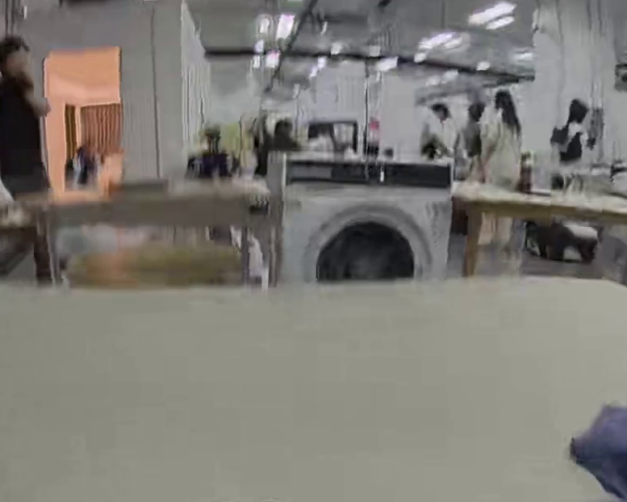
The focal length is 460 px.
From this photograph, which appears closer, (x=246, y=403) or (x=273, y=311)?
(x=246, y=403)

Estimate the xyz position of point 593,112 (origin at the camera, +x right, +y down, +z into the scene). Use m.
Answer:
(4.102, -2.076, 5.844)

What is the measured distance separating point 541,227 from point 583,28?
3.807 m

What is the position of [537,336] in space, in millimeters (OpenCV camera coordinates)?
(413, 144, 778)

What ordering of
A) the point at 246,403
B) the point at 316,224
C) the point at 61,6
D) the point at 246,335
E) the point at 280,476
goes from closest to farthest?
the point at 280,476 < the point at 246,403 < the point at 246,335 < the point at 316,224 < the point at 61,6

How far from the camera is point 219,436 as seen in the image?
17.61 inches

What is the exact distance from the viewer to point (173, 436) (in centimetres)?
44.0

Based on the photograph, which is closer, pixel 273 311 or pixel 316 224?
pixel 273 311

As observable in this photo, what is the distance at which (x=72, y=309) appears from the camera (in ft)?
2.684

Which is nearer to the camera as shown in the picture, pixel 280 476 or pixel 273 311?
pixel 280 476

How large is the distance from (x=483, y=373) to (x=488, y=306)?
34.1 cm

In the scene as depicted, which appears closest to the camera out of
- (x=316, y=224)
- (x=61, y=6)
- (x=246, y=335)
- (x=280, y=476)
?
(x=280, y=476)

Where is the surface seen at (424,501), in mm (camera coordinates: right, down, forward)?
(106, 218, 363)

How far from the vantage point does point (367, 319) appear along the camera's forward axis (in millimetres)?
833

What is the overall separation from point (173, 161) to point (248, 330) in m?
5.706

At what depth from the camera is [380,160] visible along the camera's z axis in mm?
1480

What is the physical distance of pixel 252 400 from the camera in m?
0.526

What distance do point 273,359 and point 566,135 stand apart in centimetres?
435.3

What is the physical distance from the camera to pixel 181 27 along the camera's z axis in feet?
18.708

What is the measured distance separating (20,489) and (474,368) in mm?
596

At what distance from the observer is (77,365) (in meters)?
0.579

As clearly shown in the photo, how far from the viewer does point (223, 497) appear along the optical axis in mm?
355

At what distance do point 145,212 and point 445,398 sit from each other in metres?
1.196
